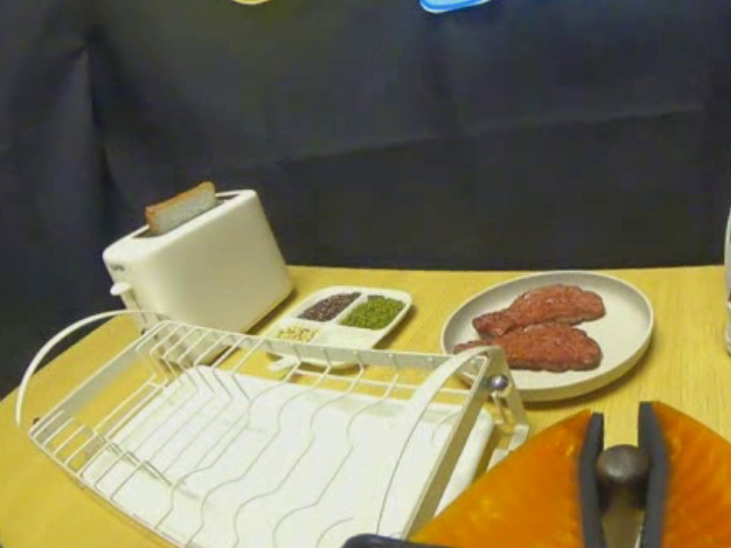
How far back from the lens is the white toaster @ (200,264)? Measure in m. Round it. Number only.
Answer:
0.62
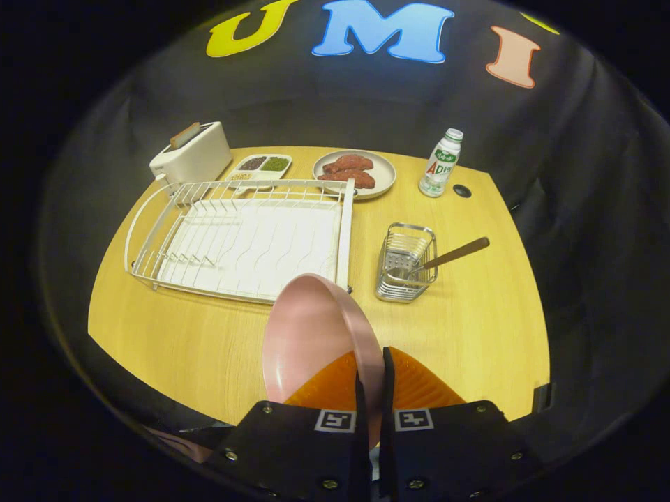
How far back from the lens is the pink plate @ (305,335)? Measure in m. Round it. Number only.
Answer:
0.22
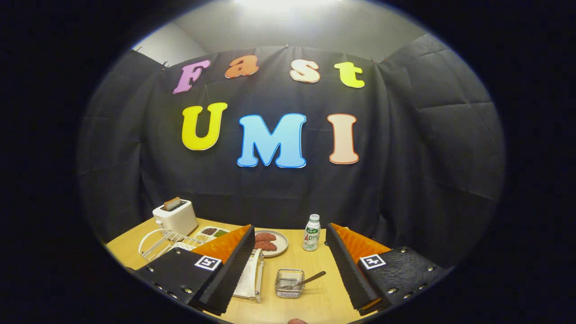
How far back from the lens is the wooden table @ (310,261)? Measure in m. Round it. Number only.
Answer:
0.45
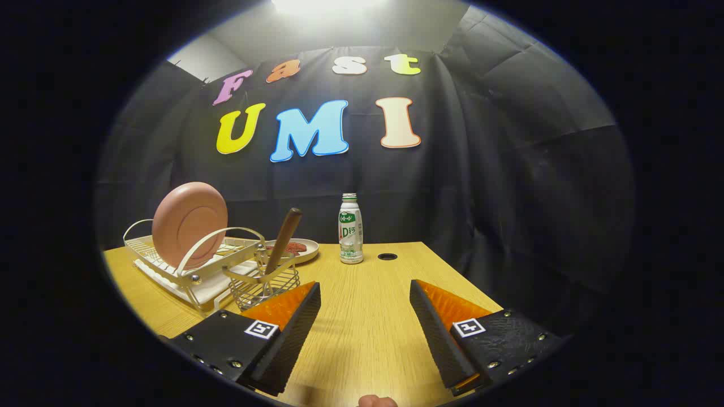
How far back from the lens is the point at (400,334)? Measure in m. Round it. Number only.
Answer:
0.17
